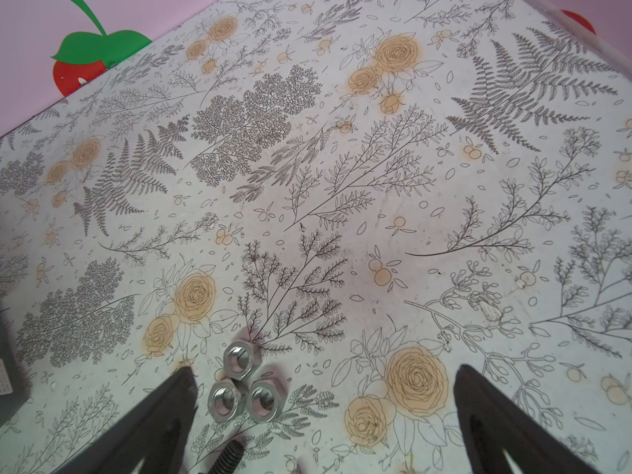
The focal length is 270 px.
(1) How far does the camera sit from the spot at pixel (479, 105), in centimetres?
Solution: It's roughly 21.8 centimetres from the lens.
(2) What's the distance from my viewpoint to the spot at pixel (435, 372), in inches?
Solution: 6.8 inches.
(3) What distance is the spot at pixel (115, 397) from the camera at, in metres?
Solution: 0.225 metres.
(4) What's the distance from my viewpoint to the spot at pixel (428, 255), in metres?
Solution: Its depth is about 0.194 metres.
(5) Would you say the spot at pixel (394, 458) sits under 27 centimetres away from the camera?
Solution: Yes.
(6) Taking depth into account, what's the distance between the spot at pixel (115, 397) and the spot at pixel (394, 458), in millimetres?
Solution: Roughly 222 millimetres in a straight line.
